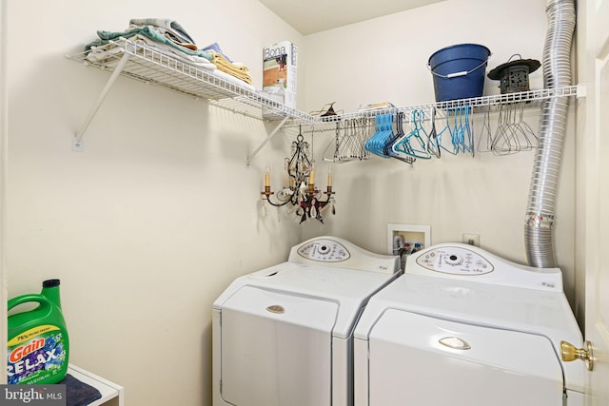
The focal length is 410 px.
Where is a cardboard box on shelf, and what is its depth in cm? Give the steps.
Position in the image: (280, 72)
Edges: (279, 42), (283, 104)
Span in the image = √((283 − 279)² + (104 − 42)²) = 62 px
Physical span ≈ 30.9 cm
Depth = focal length × physical span / span in the image = 410 × 30.9 / 62 = 204.3 cm
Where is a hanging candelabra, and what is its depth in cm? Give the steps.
Position in the image: (301, 185)
Edges: (292, 142), (310, 218)
Span in the image = √((310 − 292)² + (218 − 142)²) = 78 px
Physical span ≈ 41.4 cm
Depth = focal length × physical span / span in the image = 410 × 41.4 / 78 = 217.6 cm
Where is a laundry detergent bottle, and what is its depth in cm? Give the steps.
Position in the image: (38, 338)
Edges: (34, 383), (45, 280)
Span in the image = √((45 − 34)² + (383 − 280)²) = 104 px
Physical span ≈ 28.2 cm
Depth = focal length × physical span / span in the image = 410 × 28.2 / 104 = 111.2 cm
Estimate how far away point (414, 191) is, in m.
2.171
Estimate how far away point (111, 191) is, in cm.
141.7
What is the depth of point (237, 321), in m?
1.616
